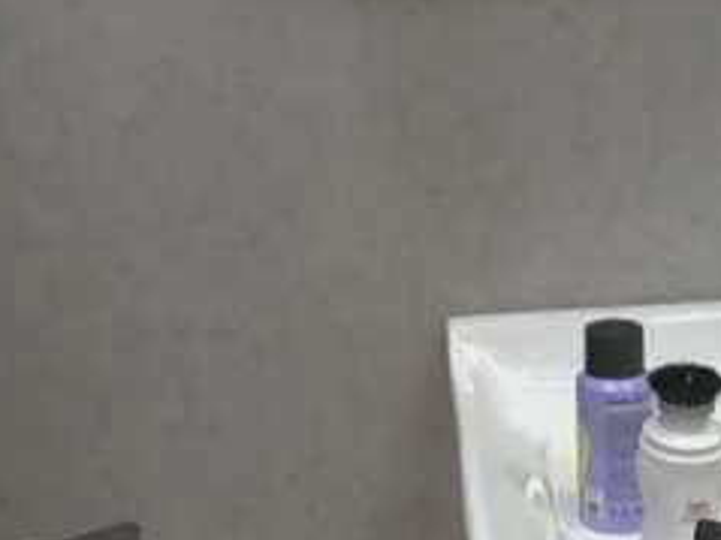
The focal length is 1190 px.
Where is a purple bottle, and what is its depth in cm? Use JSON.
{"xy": [610, 390], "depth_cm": 67.4}
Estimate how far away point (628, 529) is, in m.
0.697
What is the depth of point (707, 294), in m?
0.880
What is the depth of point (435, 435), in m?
0.915
